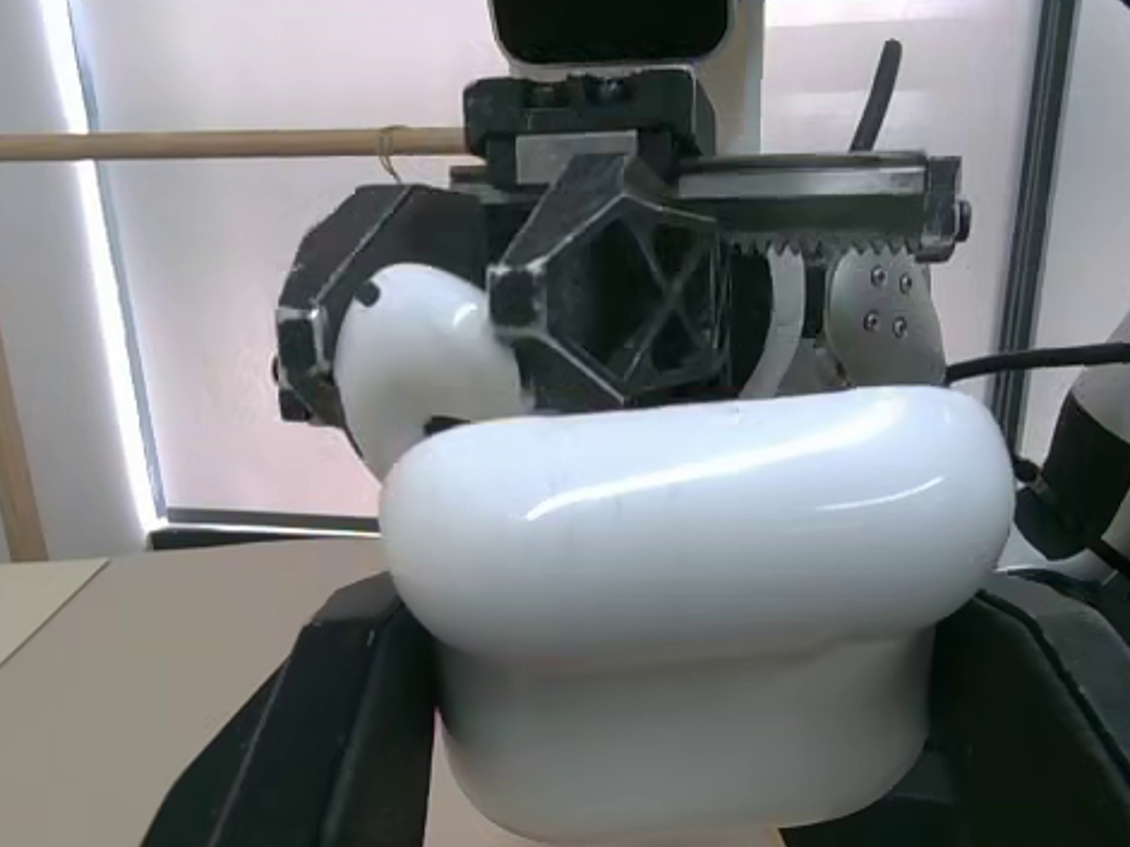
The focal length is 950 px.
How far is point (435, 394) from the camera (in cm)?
9.3
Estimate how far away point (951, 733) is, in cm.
8.8
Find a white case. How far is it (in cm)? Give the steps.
Pixel: (692, 598)
Endpoints: (439, 641), (969, 596)
Size in the image = √((969 - 439)² + (641 - 596)²) = 532 px
Actual size ≈ 4.5 cm
Depth = focal length × actual size / size in the image = 950 × 4.5 / 532 = 8.0 cm
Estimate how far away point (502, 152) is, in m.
0.146
